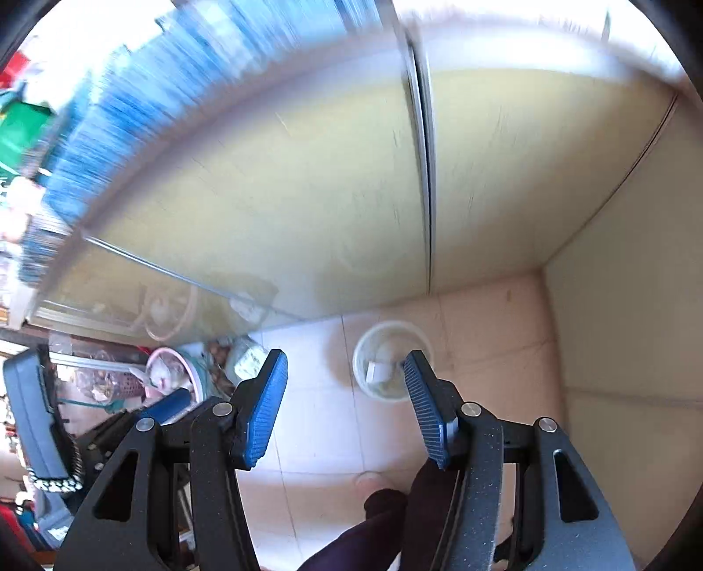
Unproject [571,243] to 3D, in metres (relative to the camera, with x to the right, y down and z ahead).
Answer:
(0.459, -0.096, 0.391)

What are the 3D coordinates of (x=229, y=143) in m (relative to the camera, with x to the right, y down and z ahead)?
(-0.068, -0.088, 0.134)

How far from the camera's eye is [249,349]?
76.3 cm

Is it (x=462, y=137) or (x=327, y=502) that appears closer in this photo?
(x=462, y=137)

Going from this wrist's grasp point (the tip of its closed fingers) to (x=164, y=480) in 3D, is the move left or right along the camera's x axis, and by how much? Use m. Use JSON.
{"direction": "left", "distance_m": 0.051}

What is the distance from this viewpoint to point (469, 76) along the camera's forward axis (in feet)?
0.335

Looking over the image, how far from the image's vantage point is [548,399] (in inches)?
20.99

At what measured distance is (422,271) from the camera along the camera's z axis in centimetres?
44.7

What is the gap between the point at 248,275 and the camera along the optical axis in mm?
353

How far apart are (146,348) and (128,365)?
111 mm

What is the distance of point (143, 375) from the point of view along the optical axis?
0.778 metres

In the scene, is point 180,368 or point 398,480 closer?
point 398,480

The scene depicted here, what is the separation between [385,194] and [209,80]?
0.558 ft

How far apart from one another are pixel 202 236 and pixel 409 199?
200 millimetres

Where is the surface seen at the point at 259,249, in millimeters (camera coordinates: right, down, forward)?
(-93, -46, 285)

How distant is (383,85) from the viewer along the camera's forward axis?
112 mm

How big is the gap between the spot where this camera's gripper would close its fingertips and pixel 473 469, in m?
0.087

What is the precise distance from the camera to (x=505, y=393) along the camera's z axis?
1.901 feet

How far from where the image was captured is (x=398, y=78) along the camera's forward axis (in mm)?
108

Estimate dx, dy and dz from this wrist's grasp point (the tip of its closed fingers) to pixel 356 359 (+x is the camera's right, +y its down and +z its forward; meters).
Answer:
(0.028, 0.117, 0.461)

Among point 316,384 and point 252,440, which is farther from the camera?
point 316,384

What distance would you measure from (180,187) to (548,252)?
0.625m

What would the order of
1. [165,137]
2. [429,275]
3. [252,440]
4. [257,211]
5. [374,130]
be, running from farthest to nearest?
[429,275], [257,211], [374,130], [165,137], [252,440]

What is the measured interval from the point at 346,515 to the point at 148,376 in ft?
2.717

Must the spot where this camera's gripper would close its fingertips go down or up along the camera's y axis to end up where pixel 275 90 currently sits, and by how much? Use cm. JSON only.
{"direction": "up", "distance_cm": 13.3}

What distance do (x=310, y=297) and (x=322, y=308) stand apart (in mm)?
119

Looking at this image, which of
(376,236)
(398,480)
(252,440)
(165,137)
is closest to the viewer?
(252,440)
